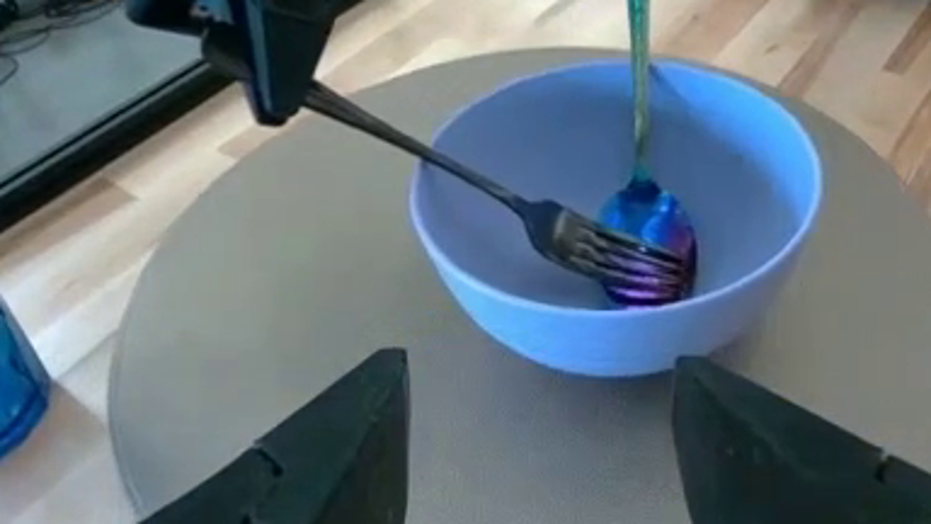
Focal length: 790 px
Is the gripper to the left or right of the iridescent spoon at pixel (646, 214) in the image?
Left.
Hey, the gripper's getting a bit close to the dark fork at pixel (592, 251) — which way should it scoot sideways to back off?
Left.
